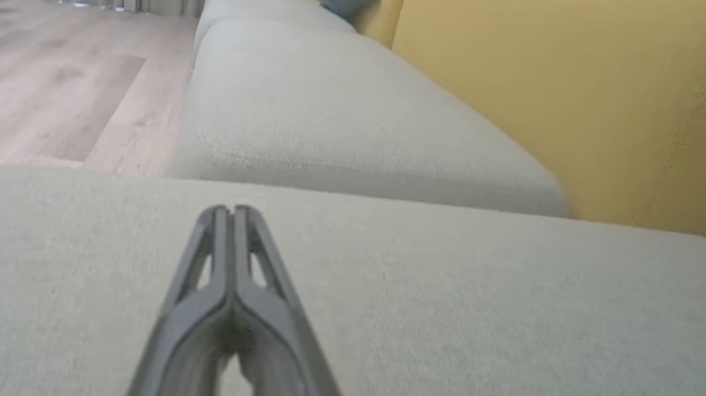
distance from camera to the point at (136, 309)?
Options: 61.7cm | 30.4cm | 125.2cm
30.4cm
i need the depth for the point at (334, 336)
Options: 52.6cm | 32.9cm
32.9cm
Give me the range from the camera to the point at (312, 182).
Options: 117.5cm | 69.9cm
69.9cm
Can you tell if the point at (179, 38) is more than 100cm away from the camera?
Options: No | Yes
Yes
How far is it from the point at (334, 336) over to the point at (179, 38)?
Options: 282.6cm | 504.3cm
282.6cm
Length of the straight line joining the point at (312, 182) and the point at (80, 17)?
Options: 150.0cm | 287.3cm
287.3cm
Give me the range from the camera to the point at (80, 17).
Options: 2667.0cm | 599.2cm | 1264.2cm | 284.1cm
284.1cm
